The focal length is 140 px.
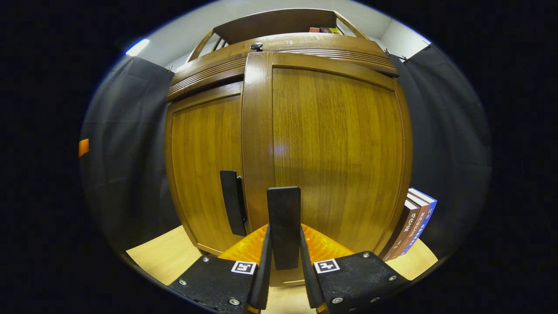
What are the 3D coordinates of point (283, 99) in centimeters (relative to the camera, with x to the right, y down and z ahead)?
(0.5, -10.3, 19.2)

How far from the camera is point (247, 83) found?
6.96 inches

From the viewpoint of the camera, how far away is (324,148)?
0.671 feet

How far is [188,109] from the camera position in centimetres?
25.8

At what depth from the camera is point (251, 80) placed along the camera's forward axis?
0.177 m

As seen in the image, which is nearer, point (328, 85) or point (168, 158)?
point (328, 85)

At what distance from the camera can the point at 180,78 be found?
0.813ft

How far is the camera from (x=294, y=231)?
0.125 m

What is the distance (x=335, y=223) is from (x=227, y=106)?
1.057 feet

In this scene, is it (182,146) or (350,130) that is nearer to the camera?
(350,130)

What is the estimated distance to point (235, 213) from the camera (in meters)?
0.220

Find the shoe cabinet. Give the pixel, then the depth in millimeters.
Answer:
(331, 144), 204 millimeters

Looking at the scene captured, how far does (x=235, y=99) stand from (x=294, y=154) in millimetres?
163

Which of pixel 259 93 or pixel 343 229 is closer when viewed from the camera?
pixel 259 93

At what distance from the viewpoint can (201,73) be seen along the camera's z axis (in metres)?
0.229

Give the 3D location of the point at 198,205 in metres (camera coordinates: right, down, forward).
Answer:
(-0.197, 0.123, 0.280)

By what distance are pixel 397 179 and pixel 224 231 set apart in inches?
15.99

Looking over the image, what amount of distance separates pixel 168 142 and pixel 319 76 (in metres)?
0.382
